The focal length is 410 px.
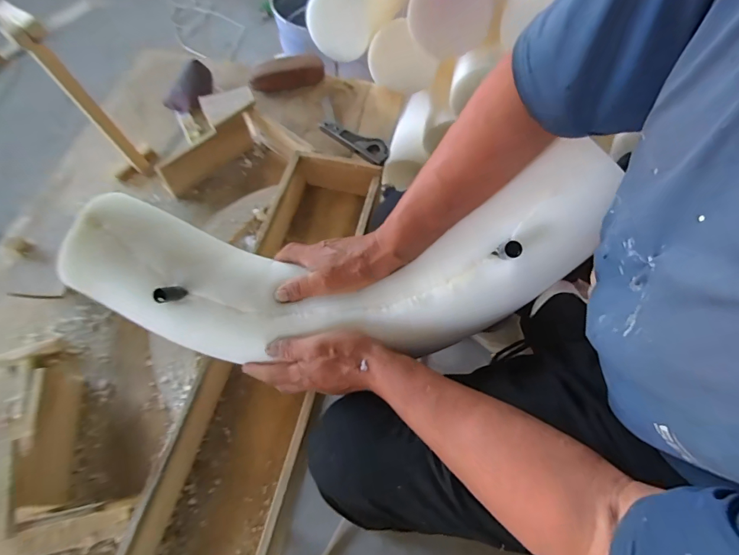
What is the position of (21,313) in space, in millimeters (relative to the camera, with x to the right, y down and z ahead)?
(-538, 56, 634)

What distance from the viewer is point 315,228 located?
2.343 feet

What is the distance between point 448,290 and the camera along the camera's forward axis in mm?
426

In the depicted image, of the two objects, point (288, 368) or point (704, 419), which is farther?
point (288, 368)

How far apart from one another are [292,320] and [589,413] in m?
0.312

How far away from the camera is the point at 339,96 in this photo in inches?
33.95

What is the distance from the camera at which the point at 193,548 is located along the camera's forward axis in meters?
0.496

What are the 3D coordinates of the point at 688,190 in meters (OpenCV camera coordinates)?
(0.177, -0.048, 0.228)

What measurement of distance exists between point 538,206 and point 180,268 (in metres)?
0.385

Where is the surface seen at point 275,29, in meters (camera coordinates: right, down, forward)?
(-0.366, -0.961, 1.592)

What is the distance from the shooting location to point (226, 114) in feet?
2.338

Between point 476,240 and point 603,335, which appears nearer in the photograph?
point 603,335

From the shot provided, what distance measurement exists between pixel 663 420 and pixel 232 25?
181.0 cm

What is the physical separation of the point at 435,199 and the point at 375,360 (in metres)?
0.171

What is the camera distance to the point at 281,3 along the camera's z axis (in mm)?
1118

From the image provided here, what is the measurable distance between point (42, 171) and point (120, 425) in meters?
1.114

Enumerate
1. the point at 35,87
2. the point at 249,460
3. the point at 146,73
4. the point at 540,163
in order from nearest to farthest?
the point at 540,163, the point at 249,460, the point at 146,73, the point at 35,87

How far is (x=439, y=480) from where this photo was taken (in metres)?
0.373

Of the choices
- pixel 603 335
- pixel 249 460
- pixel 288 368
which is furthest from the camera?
pixel 249 460

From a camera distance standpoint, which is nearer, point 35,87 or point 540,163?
point 540,163

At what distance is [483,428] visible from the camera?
1.122ft

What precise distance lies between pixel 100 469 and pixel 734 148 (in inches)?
27.79

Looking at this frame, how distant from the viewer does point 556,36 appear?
1.003ft
